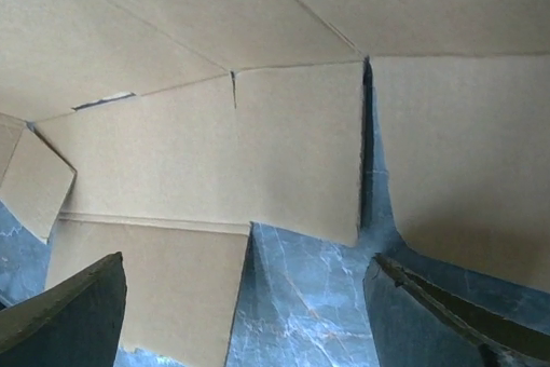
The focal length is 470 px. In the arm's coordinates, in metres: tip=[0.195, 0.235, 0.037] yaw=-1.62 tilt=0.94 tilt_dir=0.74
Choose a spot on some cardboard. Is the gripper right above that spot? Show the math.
Cardboard: pixel (546, 147)
Where the gripper would land: (305, 239)
Gap right in the picture ≈ 0.071 m
Gap up in the picture ≈ 0.042 m
Picture right, in the arm's axes = (cos(yaw), sin(yaw)) = (cos(-1.62), sin(-1.62)) = (-0.049, -0.999)
Picture up, in the arm's axes = (-sin(yaw), cos(yaw)) = (0.999, -0.049)
Move = gap right · picture right + gap up · picture up = 0.071 · (-0.049, -0.999) + 0.042 · (0.999, -0.049) = (0.038, -0.073) m
New position = tip + move = (0.195, 0.235) + (0.038, -0.073) = (0.233, 0.162) m
Distance to move = √(0.038² + (-0.073)²) = 0.082 m
Lined up (within 0.02 m)? 0.082 ≥ 0.02, so no
